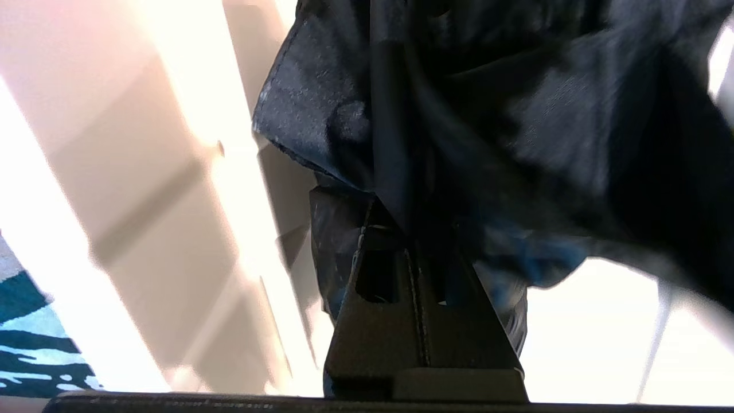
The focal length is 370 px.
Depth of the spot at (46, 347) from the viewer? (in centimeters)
84.3 cm
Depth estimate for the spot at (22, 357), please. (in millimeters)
871 mm
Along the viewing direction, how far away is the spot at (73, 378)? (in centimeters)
88.1 cm
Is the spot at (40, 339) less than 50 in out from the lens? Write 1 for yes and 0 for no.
1
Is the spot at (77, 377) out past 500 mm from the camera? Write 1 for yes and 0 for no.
1
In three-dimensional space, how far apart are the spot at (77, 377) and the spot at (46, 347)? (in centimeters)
10.0 cm
